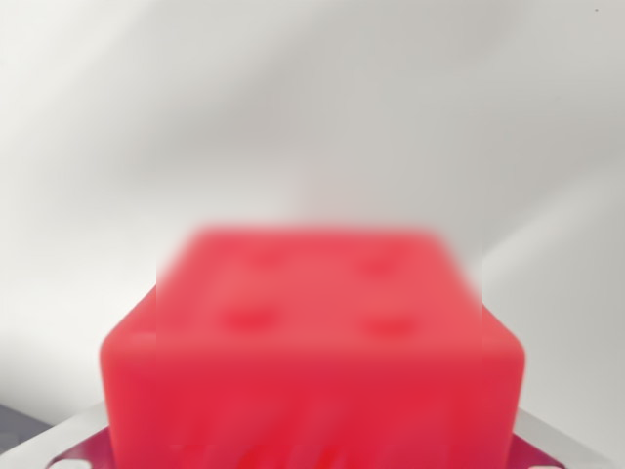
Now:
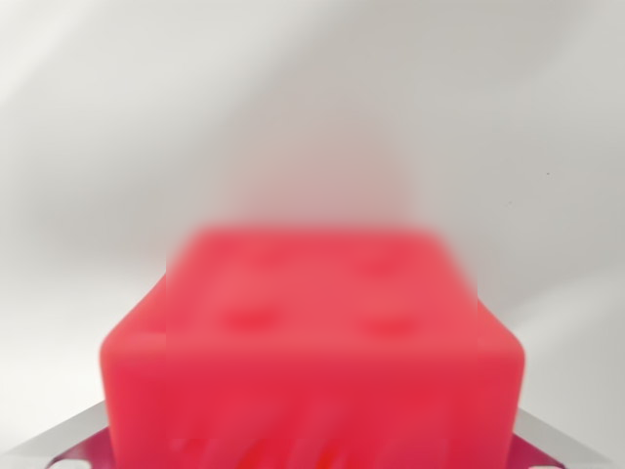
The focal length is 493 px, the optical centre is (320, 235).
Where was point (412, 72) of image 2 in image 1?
[386, 78]
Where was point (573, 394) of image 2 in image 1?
[514, 325]
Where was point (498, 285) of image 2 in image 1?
[454, 239]
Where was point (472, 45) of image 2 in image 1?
[430, 58]
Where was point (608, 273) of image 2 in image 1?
[537, 229]
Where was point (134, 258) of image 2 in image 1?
[178, 218]
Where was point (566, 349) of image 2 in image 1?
[508, 289]
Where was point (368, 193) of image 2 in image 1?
[355, 168]
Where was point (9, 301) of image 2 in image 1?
[81, 252]
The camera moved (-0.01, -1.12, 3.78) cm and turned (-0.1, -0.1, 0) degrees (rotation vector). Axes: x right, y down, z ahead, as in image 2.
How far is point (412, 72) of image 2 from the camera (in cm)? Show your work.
In image 1: (386, 78)
Lens distortion: small
Corrected for the turn = (386, 78) rotated by (0.1, 0.1, 0) degrees = (387, 77)
Parallax in x = 387 - 412 = -25 px
Pixels from centre = 387 - 320 = 67 px
Depth = (focal length * move right - pixels from centre * move ahead) / parallax = (493 * (-0.01) - 67 * 3.78) / (-25) = (-4.93 - 253.26) / (-25) = -258.19 / (-25) = 10.3 cm
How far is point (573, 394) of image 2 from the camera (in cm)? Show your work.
In image 1: (514, 325)
Lens distortion: small
Corrected for the turn = (514, 325) rotated by (0.1, 0.1, 0) degrees = (515, 324)
Parallax in y = 324 - 394 = -70 px
Pixels from centre = 324 - 235 = 89 px
Depth = (focal length * move down - pixels from centre * move ahead) / parallax = (493 * (-1.12) - 89 * 3.78) / (-70) = (-552.16 - 336.42) / (-70) = -888.58 / (-70) = 12.7 cm
